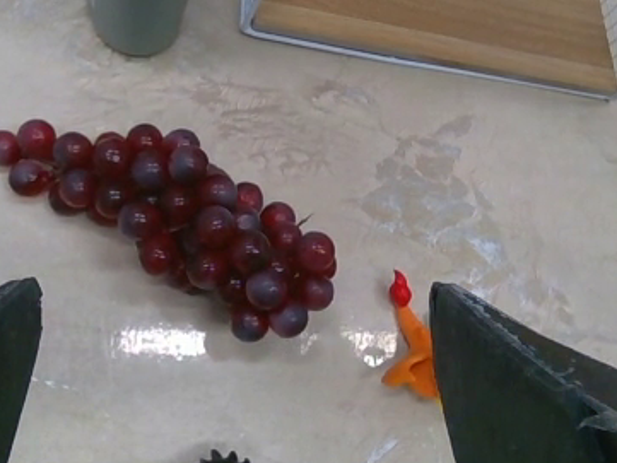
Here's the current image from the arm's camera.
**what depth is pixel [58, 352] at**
344 mm

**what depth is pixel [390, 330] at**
410 mm

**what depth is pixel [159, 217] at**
332 mm

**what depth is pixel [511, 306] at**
442 mm

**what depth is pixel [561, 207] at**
481 mm

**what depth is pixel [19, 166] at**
348 mm

